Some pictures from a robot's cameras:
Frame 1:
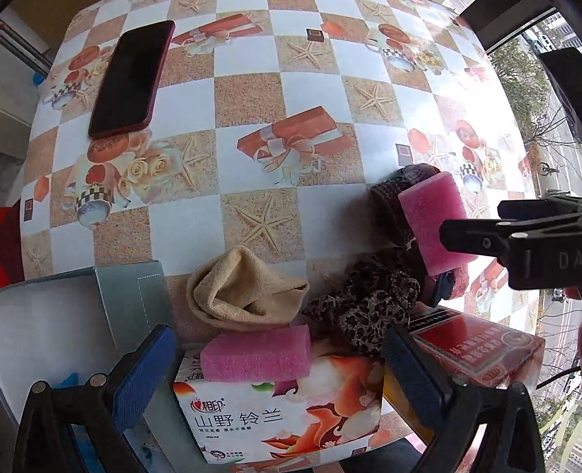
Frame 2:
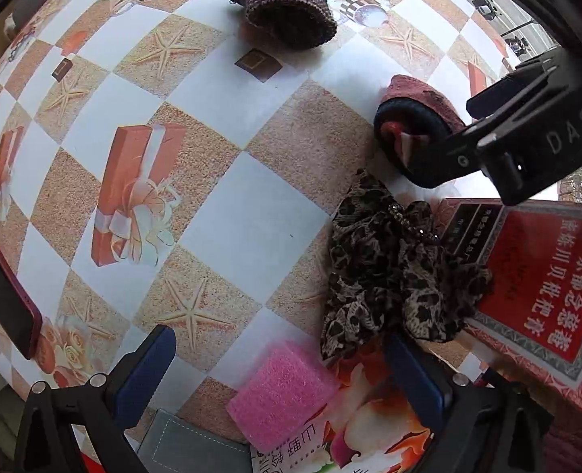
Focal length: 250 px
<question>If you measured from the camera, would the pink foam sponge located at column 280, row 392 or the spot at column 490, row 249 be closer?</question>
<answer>spot at column 490, row 249</answer>
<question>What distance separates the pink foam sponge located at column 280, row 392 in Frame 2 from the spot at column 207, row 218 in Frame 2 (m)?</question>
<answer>0.107</answer>
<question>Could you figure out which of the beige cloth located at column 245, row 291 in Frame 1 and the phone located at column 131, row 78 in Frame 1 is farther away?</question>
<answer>phone</answer>
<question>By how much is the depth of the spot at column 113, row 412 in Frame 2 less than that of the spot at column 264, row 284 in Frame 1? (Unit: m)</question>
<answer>0.094</answer>
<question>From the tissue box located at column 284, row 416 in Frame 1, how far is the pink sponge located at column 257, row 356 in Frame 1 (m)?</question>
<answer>0.055</answer>
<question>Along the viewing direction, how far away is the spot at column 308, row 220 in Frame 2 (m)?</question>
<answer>0.141</answer>
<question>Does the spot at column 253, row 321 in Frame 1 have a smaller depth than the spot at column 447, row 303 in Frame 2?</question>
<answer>No</answer>
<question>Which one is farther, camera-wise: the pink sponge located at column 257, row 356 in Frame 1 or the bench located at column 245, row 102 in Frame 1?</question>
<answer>bench</answer>
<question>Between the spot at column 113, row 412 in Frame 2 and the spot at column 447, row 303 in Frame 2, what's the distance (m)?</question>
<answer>0.135</answer>
